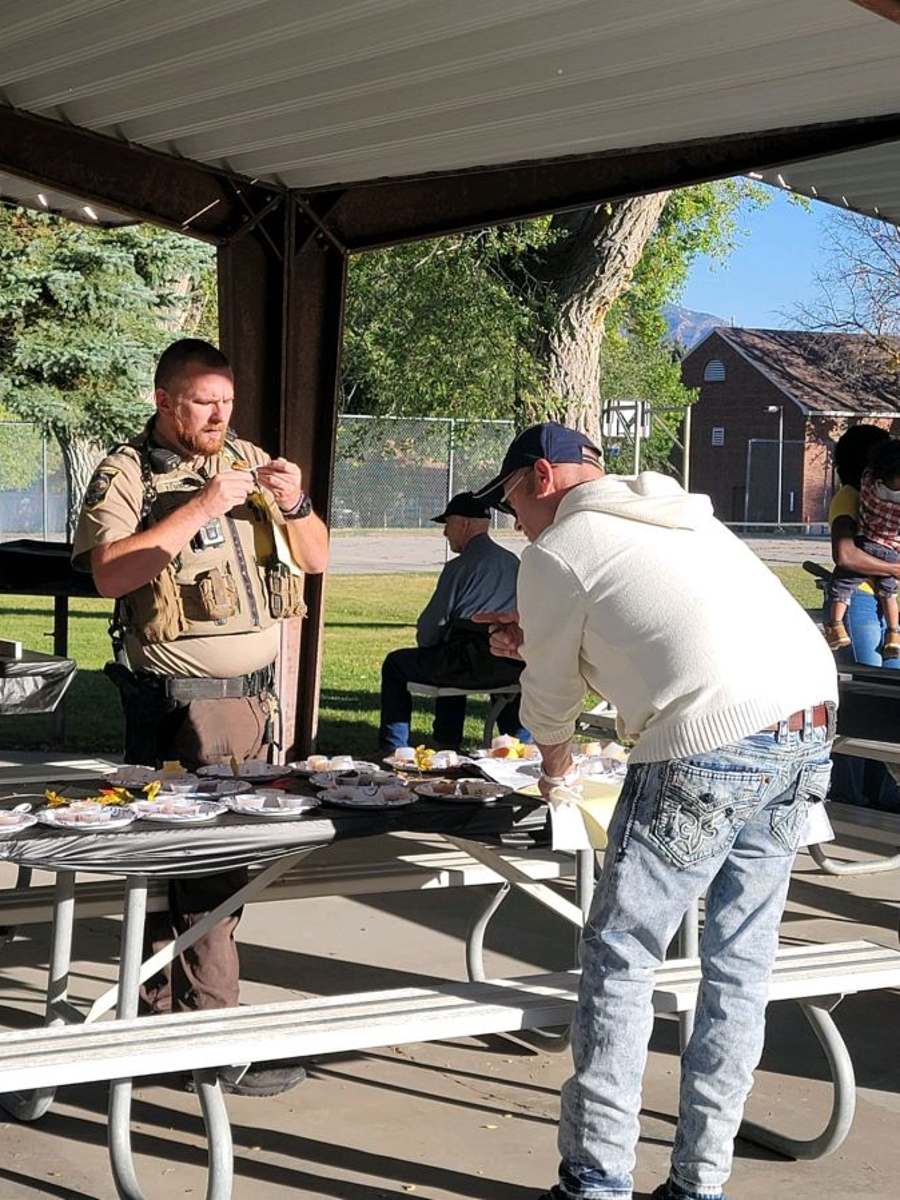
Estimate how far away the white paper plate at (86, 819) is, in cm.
351.4
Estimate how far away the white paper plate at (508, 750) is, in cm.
439.6
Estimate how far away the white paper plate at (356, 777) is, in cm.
402.0
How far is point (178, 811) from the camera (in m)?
3.62
